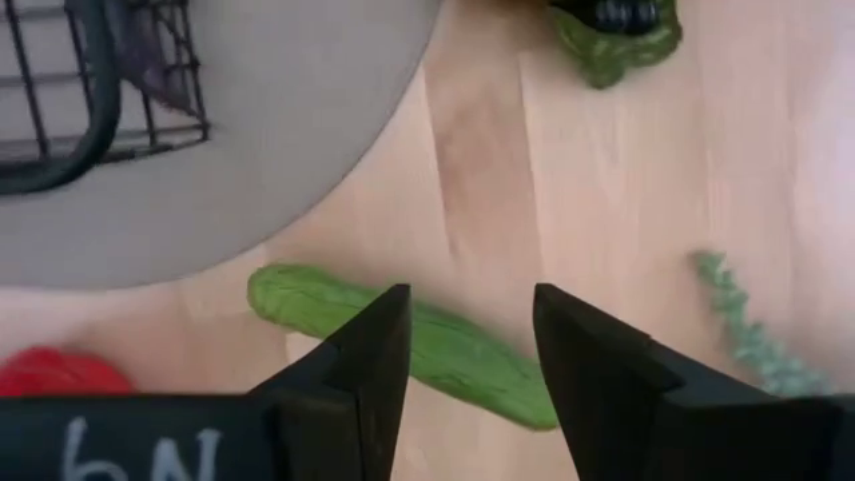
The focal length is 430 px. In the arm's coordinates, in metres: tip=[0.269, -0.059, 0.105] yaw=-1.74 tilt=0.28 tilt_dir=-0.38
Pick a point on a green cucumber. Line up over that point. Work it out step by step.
Green cucumber: at (428, 344)
Going straight down, the gripper lands at: (426, 254)
Gap right in the image ≈ -0.001 m
Gap up in the image ≈ -0.037 m
Image right, in the arm's axes = (cos(yaw), sin(yaw)) = (cos(-1.74), sin(-1.74)) = (-0.168, -0.986)
Image up, in the arm's axes = (-sin(yaw), cos(yaw)) = (0.986, -0.168)
Move = gap right × image right + gap up × image up = -0.001 × (-0.168, -0.986) + (-0.037) × (0.986, -0.168) = (-0.036, 0.007) m
New position = tip + move = (0.269, -0.059) + (-0.036, 0.007) = (0.233, -0.052) m
Distance to move = √((-0.036)² + 0.007²) = 0.037 m
Lined up before moving (within 0.02 m)? 0.037 ≥ 0.02, so no
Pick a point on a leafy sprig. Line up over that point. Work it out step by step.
Leafy sprig: at (742, 328)
Going straight down, the gripper lands at: (426, 254)
Gap right in the image ≈ 0.182 m
Gap up in the image ≈ -0.042 m
Image right, in the arm's axes = (cos(yaw), sin(yaw)) = (cos(-1.74), sin(-1.74)) = (-0.168, -0.986)
Image up, in the arm's axes = (-sin(yaw), cos(yaw)) = (0.986, -0.168)
Move = gap right × image right + gap up × image up = 0.182 × (-0.168, -0.986) + (-0.042) × (0.986, -0.168) = (-0.072, -0.172) m
New position = tip + move = (0.269, -0.059) + (-0.072, -0.172) = (0.197, -0.231) m
Distance to move = √((-0.072)² + (-0.172)²) = 0.186 m
Lined up before moving (within 0.02 m)? 0.186 ≥ 0.02, so no
